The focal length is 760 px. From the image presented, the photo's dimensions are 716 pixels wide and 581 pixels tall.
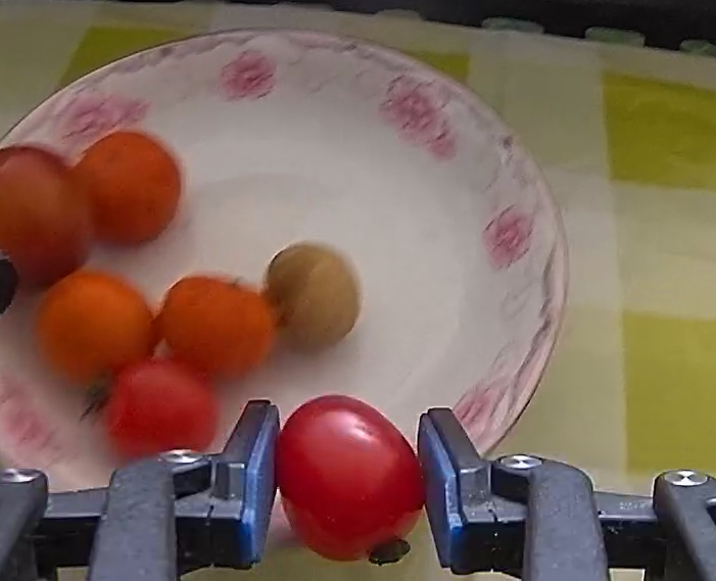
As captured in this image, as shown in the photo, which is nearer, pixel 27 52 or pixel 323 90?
pixel 323 90

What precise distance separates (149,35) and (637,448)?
248 millimetres

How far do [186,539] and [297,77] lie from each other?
19.5 centimetres

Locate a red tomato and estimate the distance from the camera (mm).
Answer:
(349, 475), 123 mm

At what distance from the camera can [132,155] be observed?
0.717 feet

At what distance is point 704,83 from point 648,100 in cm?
3.1

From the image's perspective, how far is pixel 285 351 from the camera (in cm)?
21.6

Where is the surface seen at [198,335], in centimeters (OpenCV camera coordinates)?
(-4.1, 1.2, 19.1)

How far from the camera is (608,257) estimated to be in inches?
9.56

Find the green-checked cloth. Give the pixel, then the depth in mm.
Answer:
[676,141], 270 mm

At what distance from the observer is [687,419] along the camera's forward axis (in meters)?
0.210

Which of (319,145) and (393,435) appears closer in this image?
(393,435)

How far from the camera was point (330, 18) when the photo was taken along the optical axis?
304 millimetres

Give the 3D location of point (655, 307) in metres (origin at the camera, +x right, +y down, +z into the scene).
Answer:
(0.095, 0.006, 0.232)

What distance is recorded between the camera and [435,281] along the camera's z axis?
0.227 m

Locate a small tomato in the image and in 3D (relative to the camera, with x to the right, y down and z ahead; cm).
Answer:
(160, 406), at (-4.7, 2.8, 17.8)

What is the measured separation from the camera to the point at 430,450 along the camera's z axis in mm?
120

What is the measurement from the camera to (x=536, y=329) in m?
0.192

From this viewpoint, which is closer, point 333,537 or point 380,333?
point 333,537

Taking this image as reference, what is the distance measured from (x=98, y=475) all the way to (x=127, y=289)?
0.049m

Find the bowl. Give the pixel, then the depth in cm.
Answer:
(339, 120), 25.5 cm
